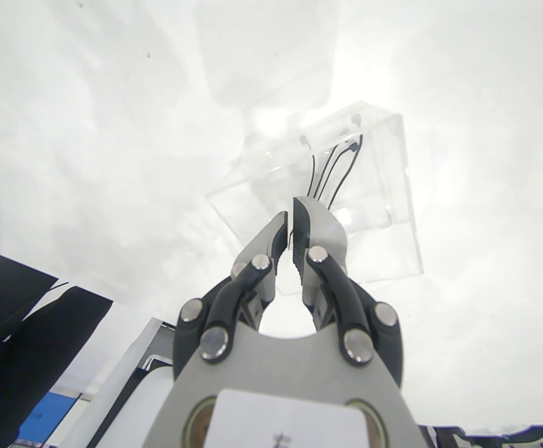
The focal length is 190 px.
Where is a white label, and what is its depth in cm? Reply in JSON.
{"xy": [246, 419], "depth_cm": 4.2}
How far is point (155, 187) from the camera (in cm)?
14.8
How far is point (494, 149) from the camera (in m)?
0.106
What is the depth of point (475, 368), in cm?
25.2
